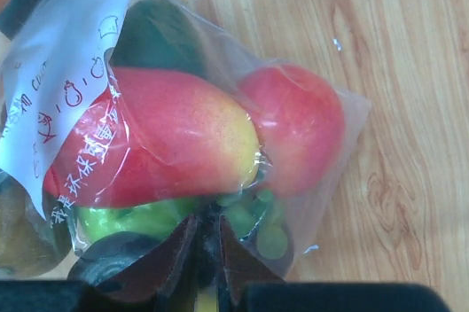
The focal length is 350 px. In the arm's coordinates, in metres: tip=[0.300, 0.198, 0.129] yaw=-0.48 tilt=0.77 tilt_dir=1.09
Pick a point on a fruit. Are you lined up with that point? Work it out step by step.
Fruit: at (183, 140)
Spot straight below the gripper: (206, 220)
Offset right in the image ≈ -0.010 m
Offset up in the image ≈ 0.036 m
Image right, in the arm's axes = (cos(yaw), sin(yaw)) = (cos(-0.48), sin(-0.48)) = (0.887, -0.462)
Image up, in the arm's axes = (-sin(yaw), cos(yaw)) = (0.462, 0.887)
Move = offset right × image right + offset up × image up = -0.010 × (0.887, -0.462) + 0.036 × (0.462, 0.887) = (0.008, 0.037) m
Target = tip + move = (0.300, 0.198) + (0.008, 0.037) = (0.308, 0.235) m
Length of the move = √(0.008² + 0.037²) = 0.038 m
Lined up (within 0.02 m)? 0.038 ≥ 0.02, so no
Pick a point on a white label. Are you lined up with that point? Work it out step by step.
White label: at (55, 74)
Spot straight below the gripper: (206, 220)
Offset right in the image ≈ -0.057 m
Offset up in the image ≈ 0.059 m
Image right, in the arm's axes = (cos(yaw), sin(yaw)) = (cos(-0.48), sin(-0.48)) = (0.887, -0.462)
Image up, in the arm's axes = (-sin(yaw), cos(yaw)) = (0.462, 0.887)
Move = offset right × image right + offset up × image up = -0.057 × (0.887, -0.462) + 0.059 × (0.462, 0.887) = (-0.023, 0.079) m
Target = tip + move = (0.300, 0.198) + (-0.023, 0.079) = (0.277, 0.277) m
Length of the move = √((-0.023)² + 0.079²) = 0.082 m
Lined up (within 0.02 m)? 0.082 ≥ 0.02, so no
